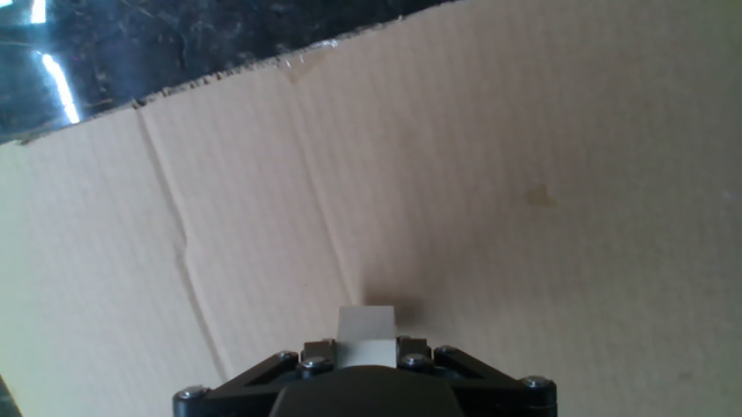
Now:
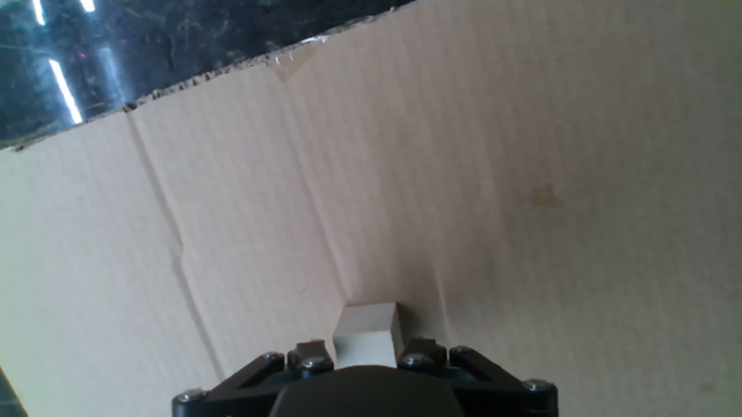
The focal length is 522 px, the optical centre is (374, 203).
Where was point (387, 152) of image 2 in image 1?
[391, 152]
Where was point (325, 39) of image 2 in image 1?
[335, 44]
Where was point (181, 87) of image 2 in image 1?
[192, 86]
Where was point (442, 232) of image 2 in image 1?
[441, 229]
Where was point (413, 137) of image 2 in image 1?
[416, 138]
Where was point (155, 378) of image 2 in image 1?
[154, 373]
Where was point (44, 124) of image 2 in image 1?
[51, 119]
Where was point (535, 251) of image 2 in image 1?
[528, 248]
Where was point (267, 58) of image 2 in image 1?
[278, 60]
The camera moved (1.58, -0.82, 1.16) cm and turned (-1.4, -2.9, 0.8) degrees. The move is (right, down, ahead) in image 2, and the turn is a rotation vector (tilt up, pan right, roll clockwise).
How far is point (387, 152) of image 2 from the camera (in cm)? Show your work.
In image 1: (391, 152)
Lens distortion: small
Corrected for the turn = (391, 152) rotated by (1.4, 2.9, -0.8) degrees = (417, 139)
Shift in x = 417 - 387 = 30 px
Pixels from centre = 417 - 374 = 43 px
Depth = (focal length × move right - pixels from centre × move ahead) / shift = (522 × 1.58 - 43 × 1.16) / 30 = (824.76 - 49.88) / 30 = 774.88 / 30 = 25.8 cm
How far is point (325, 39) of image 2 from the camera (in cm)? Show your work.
In image 1: (335, 44)
Lens distortion: small
Corrected for the turn = (335, 44) rotated by (1.4, 2.9, -0.8) degrees = (359, 31)
Shift in x = 359 - 325 = 34 px
Pixels from centre = 359 - 374 = -15 px
Depth = (focal length × move right - pixels from centre × move ahead) / shift = (522 × 1.58 - (-15) × 1.16) / 34 = (824.76 - (-17.4)) / 34 = 842.16 / 34 = 24.8 cm
